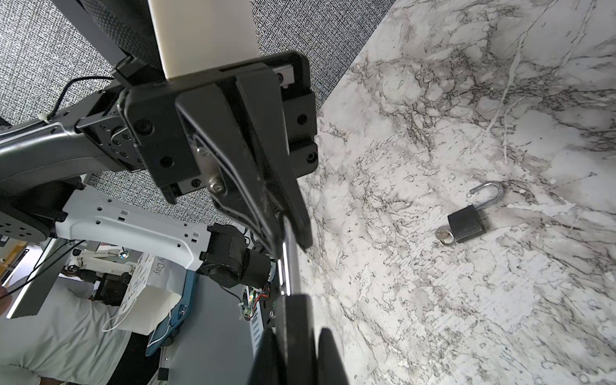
[request] nearer the camera? point [248, 354] or point [173, 294]
[reply] point [248, 354]
[request] nearer the camera? point [182, 287] or point [285, 149]
[reply] point [285, 149]
[request] nearer the camera? point [132, 235] or point [171, 196]
[reply] point [171, 196]
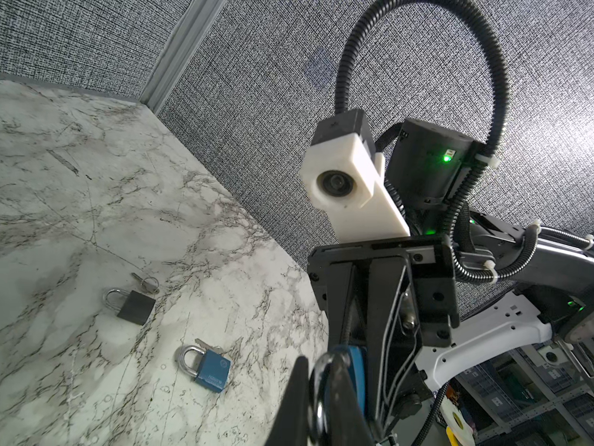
[request] nearer the camera? point [419, 82] or point [400, 325]
[reply] point [400, 325]
[request] nearer the camera? point [29, 15] or point [177, 57]
[reply] point [29, 15]
[request] nearer the camera? point [463, 72] or point [41, 55]
[reply] point [41, 55]
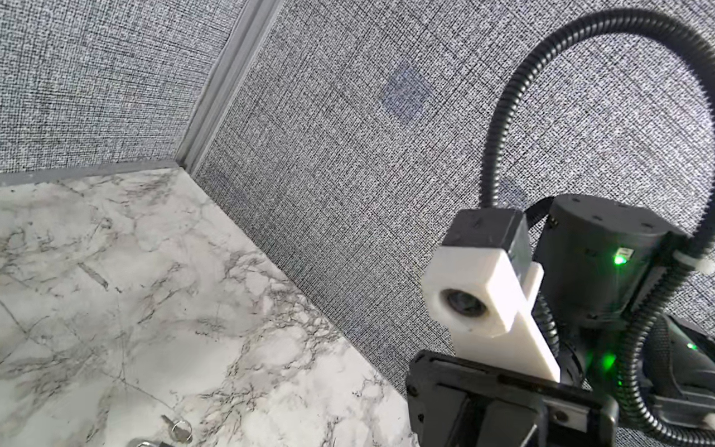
[request] nearer the camera? point [568, 366] or point [349, 420]
[reply] point [568, 366]
[request] nearer the camera? point [379, 111] or point [412, 379]
[reply] point [412, 379]
[request] nearer the camera? point [322, 184] or point [612, 410]
[reply] point [612, 410]
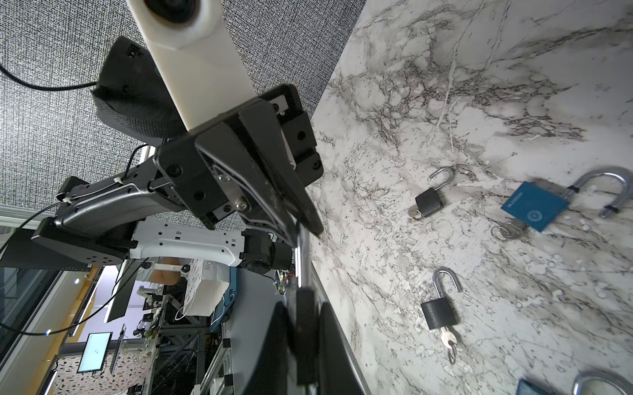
[request] nearer the camera? point [473, 291] or point [547, 332]
[reply] point [547, 332]
[request] nearer the camera? point [351, 287] or point [111, 122]
[reply] point [111, 122]
[request] nearer the camera? point [538, 175] or point [227, 305]
[reply] point [538, 175]
